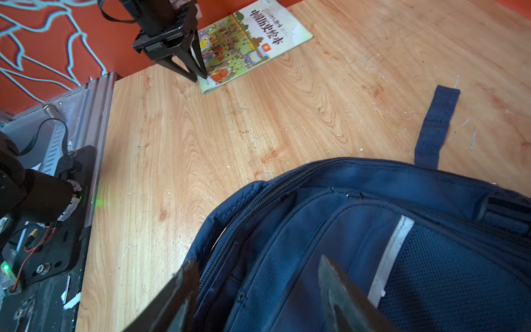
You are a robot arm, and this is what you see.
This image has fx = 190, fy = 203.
Since the bag near (330,230) won't move, the book near (247,40) must go to the right in the image to meet it.
Toward the bag near (330,230), the book near (247,40) must move in the image in this vertical direction: down.
toward the book near (247,40), the camera-relative depth direction for the bag near (330,230): farther
